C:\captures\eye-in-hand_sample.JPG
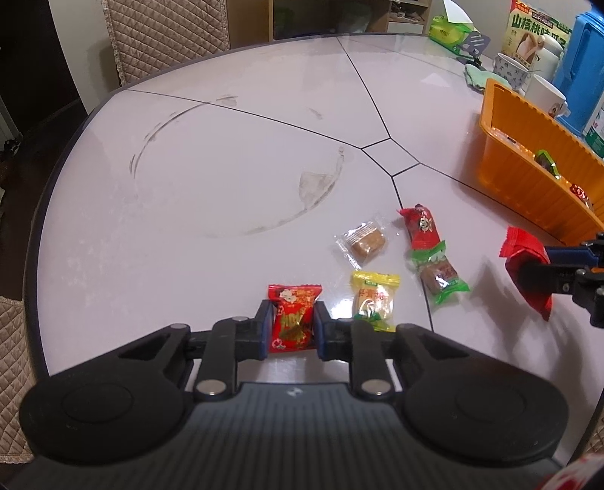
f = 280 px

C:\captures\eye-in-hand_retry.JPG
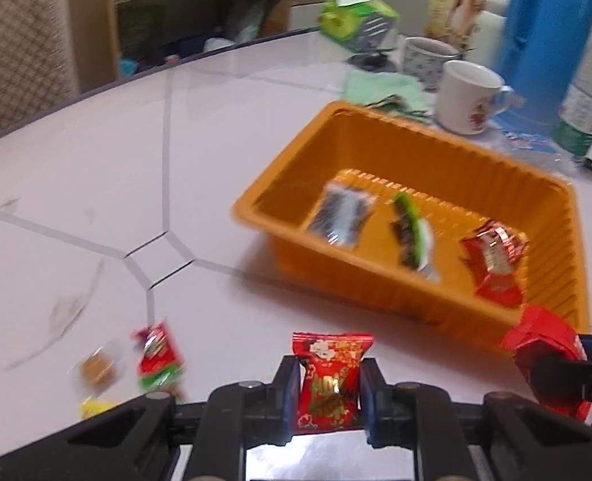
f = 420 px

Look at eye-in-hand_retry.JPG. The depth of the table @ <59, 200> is 39.9 cm.
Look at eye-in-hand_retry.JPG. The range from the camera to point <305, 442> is 25.3 cm.
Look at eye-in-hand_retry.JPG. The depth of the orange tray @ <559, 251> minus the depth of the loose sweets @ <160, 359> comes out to 5.5 cm.
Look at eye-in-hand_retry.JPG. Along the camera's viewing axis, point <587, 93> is 42.6 cm out.
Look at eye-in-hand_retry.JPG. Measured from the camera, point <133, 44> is 125.8 cm away.
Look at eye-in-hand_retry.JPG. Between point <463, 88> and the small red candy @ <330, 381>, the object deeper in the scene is point <463, 88>.
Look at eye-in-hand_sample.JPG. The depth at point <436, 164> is 26.3 cm.
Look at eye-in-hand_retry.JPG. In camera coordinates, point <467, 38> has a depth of 68.3 cm.
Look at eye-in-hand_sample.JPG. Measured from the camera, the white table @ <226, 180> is 23.8 cm away.
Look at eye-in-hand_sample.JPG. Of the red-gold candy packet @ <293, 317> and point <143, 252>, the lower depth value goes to the red-gold candy packet @ <293, 317>.
